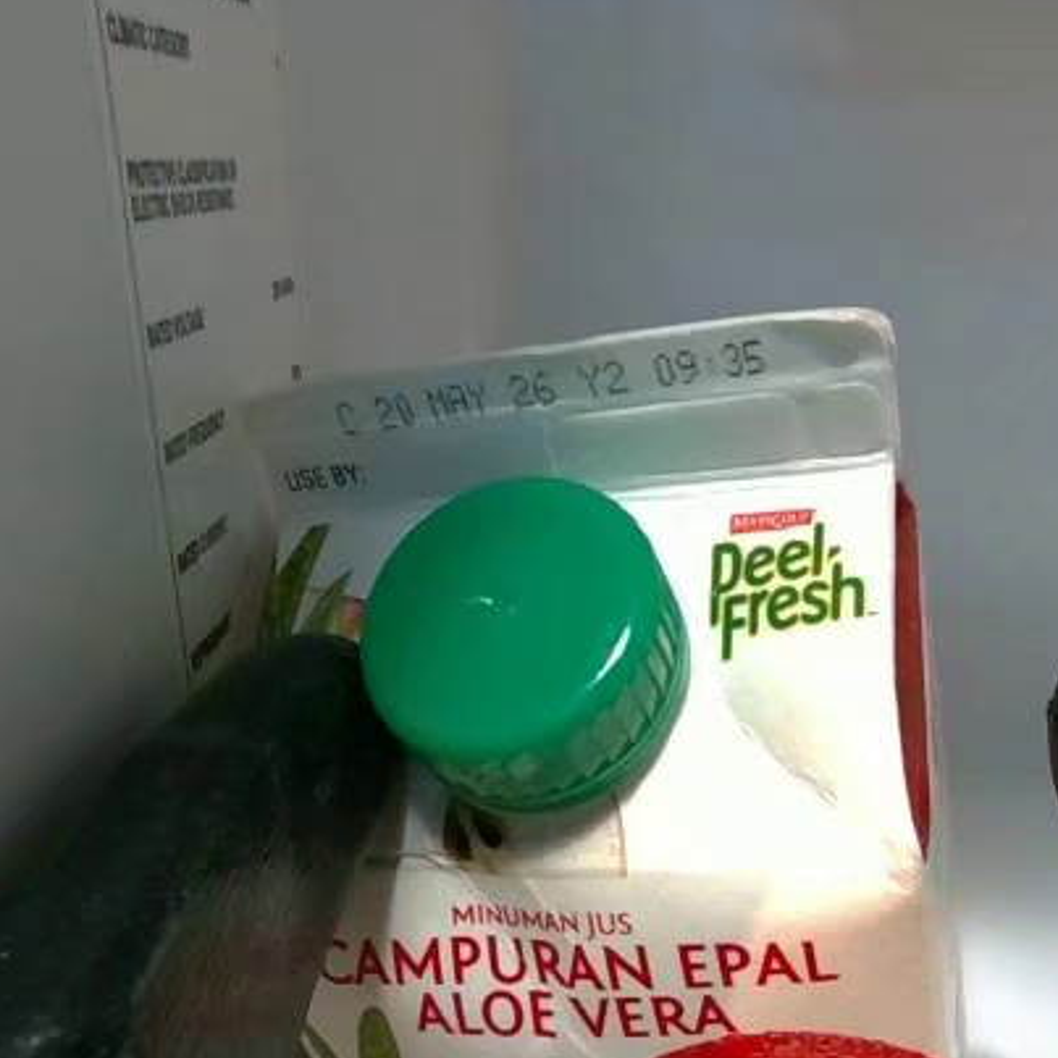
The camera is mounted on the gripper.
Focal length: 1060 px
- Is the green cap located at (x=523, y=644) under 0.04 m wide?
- yes
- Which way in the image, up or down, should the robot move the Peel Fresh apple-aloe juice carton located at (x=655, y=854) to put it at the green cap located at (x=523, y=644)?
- up
